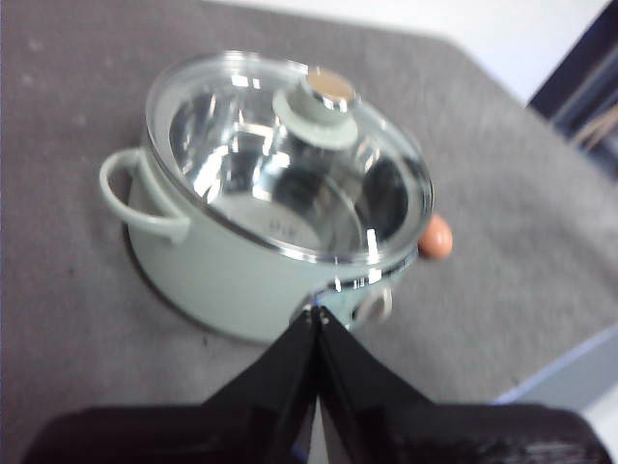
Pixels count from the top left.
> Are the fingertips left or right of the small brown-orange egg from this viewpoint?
left
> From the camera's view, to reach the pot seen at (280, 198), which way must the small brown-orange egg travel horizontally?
left
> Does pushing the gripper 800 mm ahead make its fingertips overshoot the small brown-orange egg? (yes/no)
yes
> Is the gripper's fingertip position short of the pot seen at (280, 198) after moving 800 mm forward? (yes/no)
no
